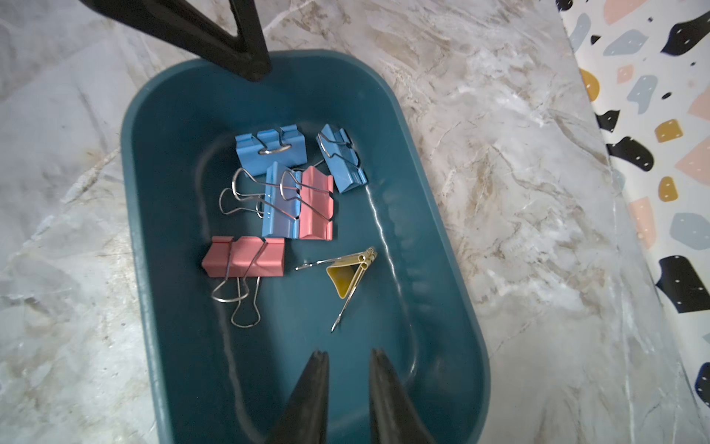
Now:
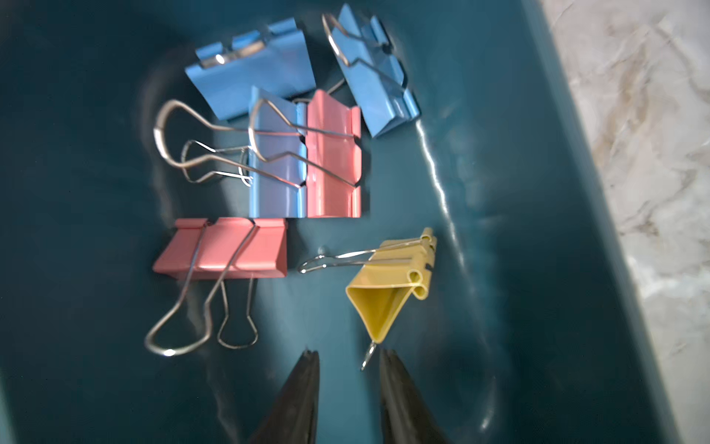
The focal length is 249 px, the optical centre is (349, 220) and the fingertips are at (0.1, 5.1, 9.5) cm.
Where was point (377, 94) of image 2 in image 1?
[343, 169]
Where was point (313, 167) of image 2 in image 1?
[307, 207]
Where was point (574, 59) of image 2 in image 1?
[452, 158]
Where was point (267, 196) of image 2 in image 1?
[276, 223]
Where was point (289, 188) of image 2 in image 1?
[289, 219]
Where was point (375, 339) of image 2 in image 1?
[343, 297]
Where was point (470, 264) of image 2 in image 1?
[397, 271]
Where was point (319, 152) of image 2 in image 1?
[310, 199]
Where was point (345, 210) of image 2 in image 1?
[323, 234]
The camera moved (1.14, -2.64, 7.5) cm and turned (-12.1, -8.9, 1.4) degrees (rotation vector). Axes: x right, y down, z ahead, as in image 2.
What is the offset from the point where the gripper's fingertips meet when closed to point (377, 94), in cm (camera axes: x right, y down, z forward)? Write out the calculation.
Match in image 1: (343, 169)
Lens distortion: small, but non-square pixels can throw off triangulation
Depth by eye ≈ 11.4 cm
Right of the camera ≈ 1.2 cm
Down from the camera ≈ -5.4 cm
From the fingertips = (right, down, depth) − fingertips = (1.2, -5.4, 11.4) − (0.1, 5.1, 9.5) = (1.1, -10.5, 1.9) cm
Would the fingertips close on that exact spot? no
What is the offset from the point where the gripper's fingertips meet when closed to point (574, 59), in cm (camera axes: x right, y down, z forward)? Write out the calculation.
Match in image 1: (452, 158)
Lens distortion: small
Without the rotation = (452, 158) rotated by (12.1, 8.9, -1.4) degrees = (510, 86)
Parallax in x = 510 − 574 = -64 px
Pixels from centre = 510 − 349 = 161 px
Depth = (focal length × move right − pixels from centre × move ahead) ÷ parallax = (249 × 1.14 − 161 × 7.5) ÷ (-64) = (283.86 − 1207.5) ÷ (-64) = -923.64 ÷ (-64) = 14.4 cm
Right of the camera ≈ 13.1 cm
Down from the camera ≈ -8.7 cm
From the fingertips = (right, down, depth) − fingertips = (13.1, -8.7, 14.4) − (0.1, 5.1, 9.5) = (13.0, -13.8, 4.9) cm
Would the fingertips close on that exact spot? no
